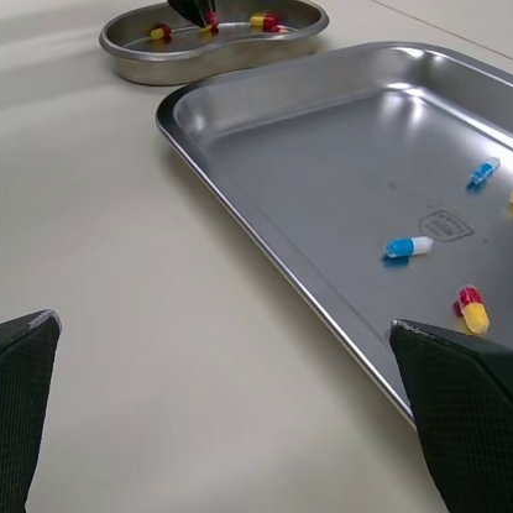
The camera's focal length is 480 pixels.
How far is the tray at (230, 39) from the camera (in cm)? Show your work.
Physical size ~ 15.6 cm
Endpoints: (104, 48), (317, 33)
Size in pixels = sqrt((317 - 104)**2 + (48 - 33)**2) = 214 px
Depth = focal length * physical size / size in pixels = 480 * 15.6 / 214 = 35.0 cm
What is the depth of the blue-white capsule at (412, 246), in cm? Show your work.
Physical size ~ 2.2 cm
Endpoints: (384, 250), (432, 244)
Size in pixels = sqrt((432 - 384)**2 + (250 - 244)**2) = 48 px
Depth = focal length * physical size / size in pixels = 480 * 2.2 / 48 = 22.0 cm
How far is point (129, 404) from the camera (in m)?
0.169
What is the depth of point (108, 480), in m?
0.150
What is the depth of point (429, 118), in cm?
30.2
